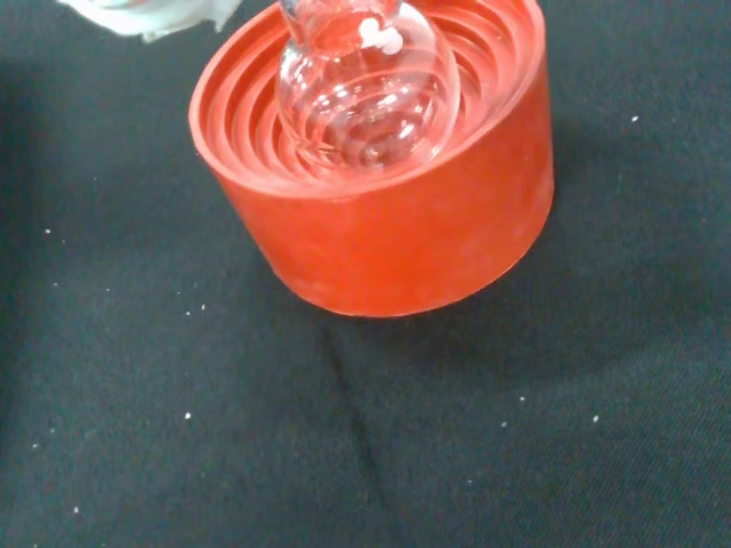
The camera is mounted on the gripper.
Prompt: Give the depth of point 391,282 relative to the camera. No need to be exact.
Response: 18 cm.

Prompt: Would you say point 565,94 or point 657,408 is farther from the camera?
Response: Point 565,94.

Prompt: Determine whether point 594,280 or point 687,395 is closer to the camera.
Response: Point 687,395.

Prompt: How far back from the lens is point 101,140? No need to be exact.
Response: 28 cm.

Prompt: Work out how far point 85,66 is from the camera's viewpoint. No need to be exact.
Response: 32 cm.

